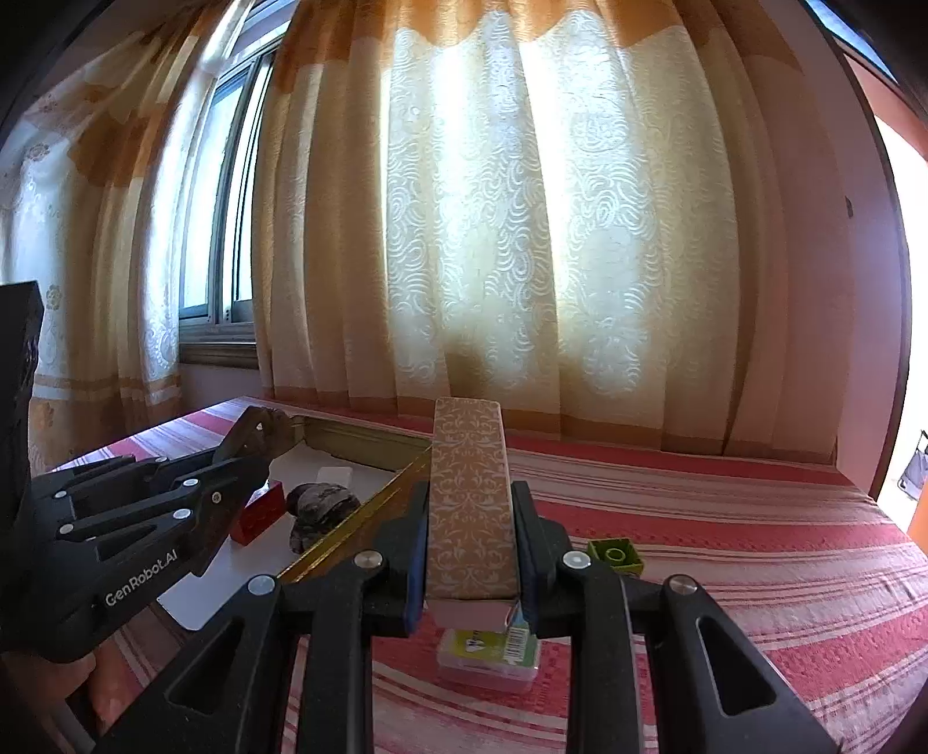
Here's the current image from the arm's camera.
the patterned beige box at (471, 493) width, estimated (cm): 2.4
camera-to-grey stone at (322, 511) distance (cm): 22.7
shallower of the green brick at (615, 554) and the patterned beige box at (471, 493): patterned beige box
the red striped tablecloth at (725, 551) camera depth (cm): 23.8
